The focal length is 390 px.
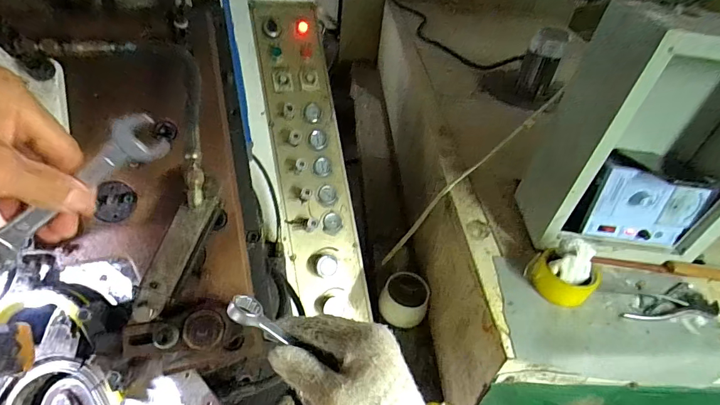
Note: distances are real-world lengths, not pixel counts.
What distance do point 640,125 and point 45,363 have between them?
1013mm

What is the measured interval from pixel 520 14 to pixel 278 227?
1.957 meters

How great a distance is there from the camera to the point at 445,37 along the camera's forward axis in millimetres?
2179

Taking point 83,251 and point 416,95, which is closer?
point 83,251

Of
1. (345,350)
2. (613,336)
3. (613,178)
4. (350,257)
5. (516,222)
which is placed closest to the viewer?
(345,350)

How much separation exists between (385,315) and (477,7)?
5.961ft

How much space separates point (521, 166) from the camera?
2.888 ft

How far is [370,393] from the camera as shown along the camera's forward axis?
28.3 centimetres

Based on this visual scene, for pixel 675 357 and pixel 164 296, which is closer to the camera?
pixel 164 296

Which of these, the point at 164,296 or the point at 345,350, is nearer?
the point at 345,350

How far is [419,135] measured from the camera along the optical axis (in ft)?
3.824

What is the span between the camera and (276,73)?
98.5 centimetres

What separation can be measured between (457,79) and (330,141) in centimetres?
61.1

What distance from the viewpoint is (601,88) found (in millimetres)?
608

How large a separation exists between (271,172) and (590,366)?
71.5 centimetres

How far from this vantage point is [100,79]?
44.0cm

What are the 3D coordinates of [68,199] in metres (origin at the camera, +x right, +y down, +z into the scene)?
(-0.185, -0.002, 0.250)

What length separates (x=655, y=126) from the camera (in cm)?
75.2

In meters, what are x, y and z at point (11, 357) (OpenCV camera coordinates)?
(-0.305, 0.136, 0.345)

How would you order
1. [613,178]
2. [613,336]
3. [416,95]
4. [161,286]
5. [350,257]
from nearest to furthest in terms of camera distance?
[161,286]
[613,336]
[613,178]
[350,257]
[416,95]

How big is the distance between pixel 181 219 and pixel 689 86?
86.2 cm

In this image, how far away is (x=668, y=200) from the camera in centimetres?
69.5

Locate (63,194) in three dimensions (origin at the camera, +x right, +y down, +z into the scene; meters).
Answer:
(-0.182, -0.005, 0.241)
